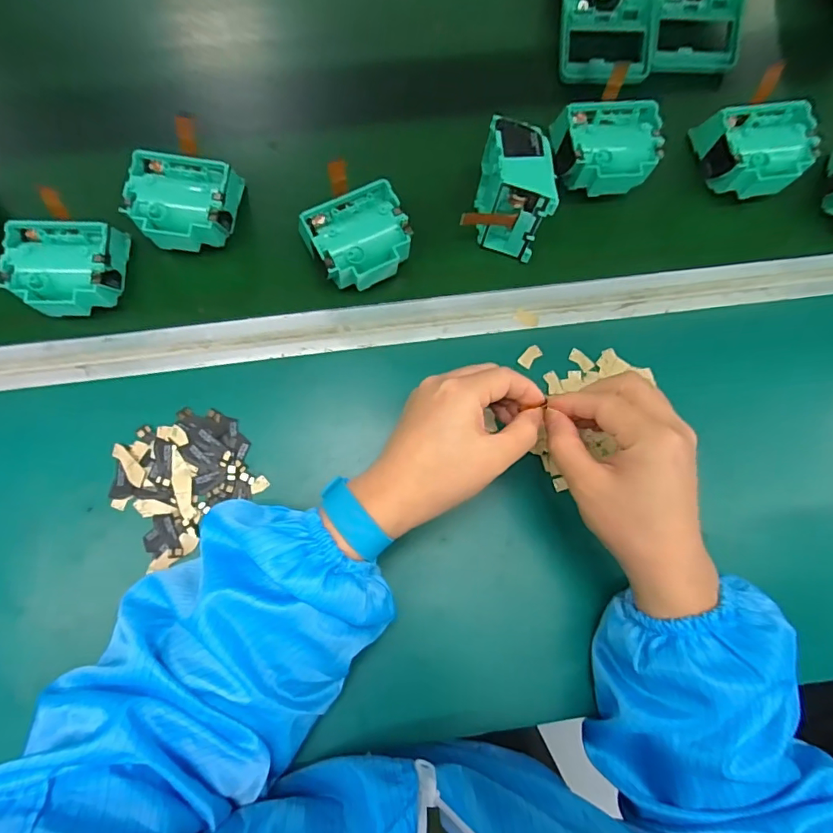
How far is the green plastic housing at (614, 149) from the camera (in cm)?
40.1
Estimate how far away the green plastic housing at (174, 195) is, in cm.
38.9
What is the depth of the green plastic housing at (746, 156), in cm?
40.5
